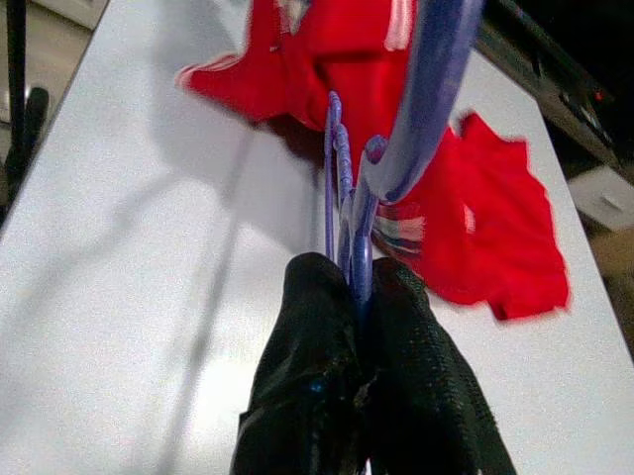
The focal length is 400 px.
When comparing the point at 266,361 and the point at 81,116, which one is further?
the point at 81,116

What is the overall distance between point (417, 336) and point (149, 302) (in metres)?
0.18

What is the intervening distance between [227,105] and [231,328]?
0.545 feet

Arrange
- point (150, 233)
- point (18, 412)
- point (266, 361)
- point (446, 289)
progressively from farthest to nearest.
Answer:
point (446, 289)
point (150, 233)
point (18, 412)
point (266, 361)

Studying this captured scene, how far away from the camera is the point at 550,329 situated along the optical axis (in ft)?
1.37

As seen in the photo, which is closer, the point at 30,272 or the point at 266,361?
the point at 266,361

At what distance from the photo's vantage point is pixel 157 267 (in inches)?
8.70

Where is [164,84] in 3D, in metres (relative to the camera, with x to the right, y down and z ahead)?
(-0.105, -0.103, 0.279)

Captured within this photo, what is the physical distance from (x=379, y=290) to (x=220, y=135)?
0.24 meters

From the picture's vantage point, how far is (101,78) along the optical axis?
0.825ft

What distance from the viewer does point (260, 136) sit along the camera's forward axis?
0.999 feet

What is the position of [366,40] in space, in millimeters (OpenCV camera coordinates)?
(27, -105, 217)

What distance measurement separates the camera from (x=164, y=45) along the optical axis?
0.966 feet

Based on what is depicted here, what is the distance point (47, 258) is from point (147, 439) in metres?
0.10

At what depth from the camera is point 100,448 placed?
17.5 centimetres

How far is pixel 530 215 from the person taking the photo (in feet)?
1.43

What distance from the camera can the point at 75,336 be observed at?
0.613ft

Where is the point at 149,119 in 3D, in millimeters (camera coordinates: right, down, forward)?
(-108, -74, 260)

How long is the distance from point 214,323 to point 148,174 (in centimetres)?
9.8

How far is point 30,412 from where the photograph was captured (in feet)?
0.55

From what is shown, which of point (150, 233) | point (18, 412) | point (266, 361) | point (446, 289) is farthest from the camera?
point (446, 289)

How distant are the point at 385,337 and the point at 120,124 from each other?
239 millimetres

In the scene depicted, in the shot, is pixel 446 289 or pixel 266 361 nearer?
pixel 266 361
